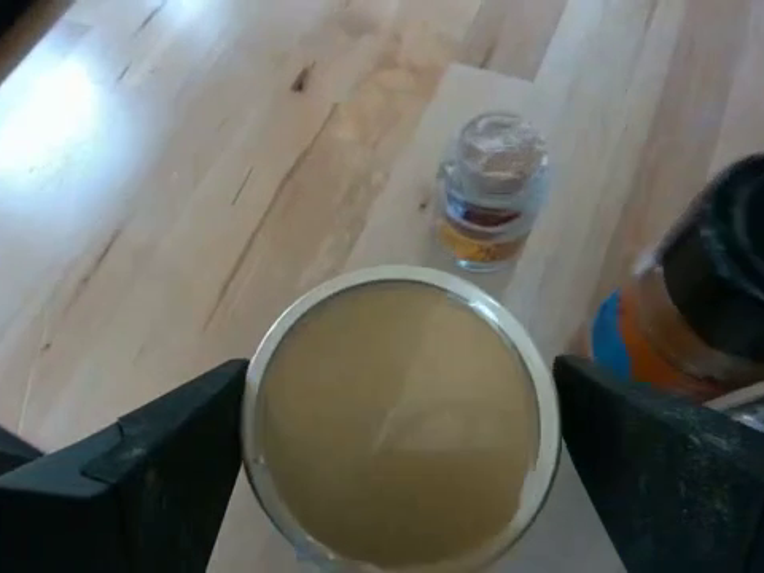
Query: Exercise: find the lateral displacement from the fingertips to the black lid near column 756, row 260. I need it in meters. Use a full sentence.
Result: Measured left/right from the fingertips, the black lid near column 756, row 260 sits 0.072 m to the right.
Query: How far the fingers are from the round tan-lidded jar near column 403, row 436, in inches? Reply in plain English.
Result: Straight-line range from the fingertips to the round tan-lidded jar near column 403, row 436: 0.6 in.
